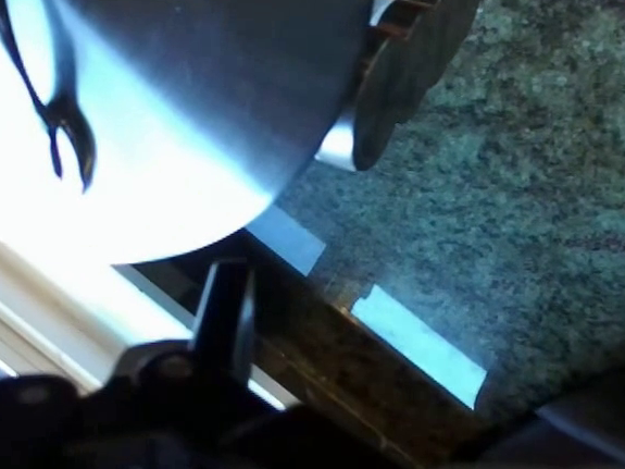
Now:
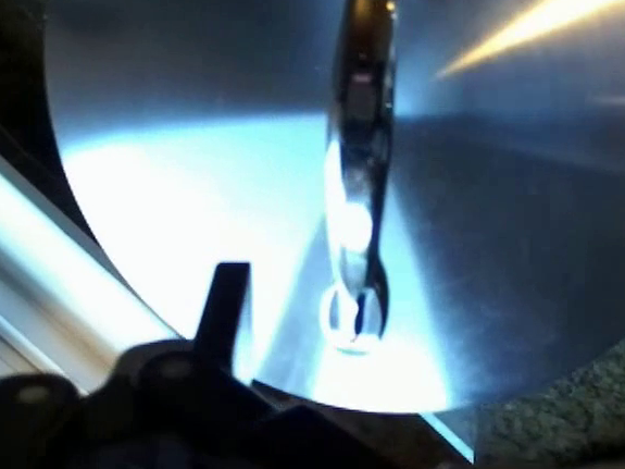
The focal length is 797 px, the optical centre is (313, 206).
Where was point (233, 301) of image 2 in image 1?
on the gripper
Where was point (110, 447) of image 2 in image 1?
on the gripper
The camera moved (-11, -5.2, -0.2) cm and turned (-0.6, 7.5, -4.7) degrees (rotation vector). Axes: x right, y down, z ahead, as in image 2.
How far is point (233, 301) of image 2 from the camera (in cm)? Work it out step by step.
In image 1: it moves with the camera, so can't triangulate
Depth by eye ≈ 13.7 cm
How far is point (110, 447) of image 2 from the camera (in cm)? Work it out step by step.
In image 1: it moves with the camera, so can't triangulate
Depth by eye ≈ 11.1 cm
